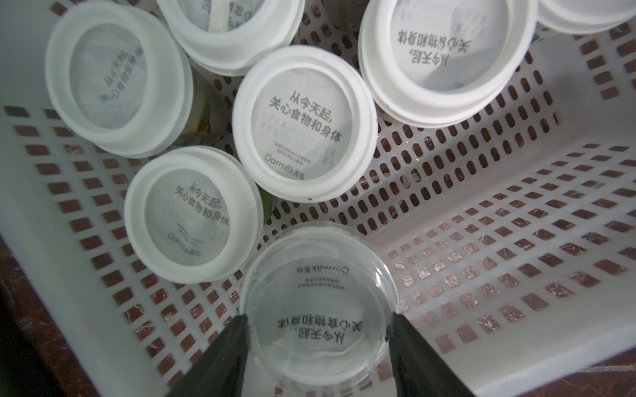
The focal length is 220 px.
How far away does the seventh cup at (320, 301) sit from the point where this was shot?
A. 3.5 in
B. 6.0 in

A

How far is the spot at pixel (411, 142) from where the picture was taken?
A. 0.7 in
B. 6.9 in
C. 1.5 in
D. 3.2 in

B

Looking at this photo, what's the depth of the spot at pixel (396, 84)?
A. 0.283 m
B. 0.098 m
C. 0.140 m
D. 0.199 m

B

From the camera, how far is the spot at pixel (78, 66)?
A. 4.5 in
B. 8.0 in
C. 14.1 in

A

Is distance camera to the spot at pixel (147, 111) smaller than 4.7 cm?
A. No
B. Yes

A

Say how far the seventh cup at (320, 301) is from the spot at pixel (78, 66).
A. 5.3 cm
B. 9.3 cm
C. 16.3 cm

C

